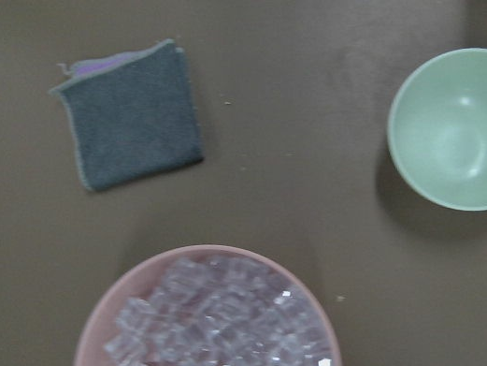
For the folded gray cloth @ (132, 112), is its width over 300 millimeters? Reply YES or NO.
NO
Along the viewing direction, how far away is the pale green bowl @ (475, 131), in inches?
~15.6 inches
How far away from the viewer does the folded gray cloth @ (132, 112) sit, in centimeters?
~43.1 centimeters
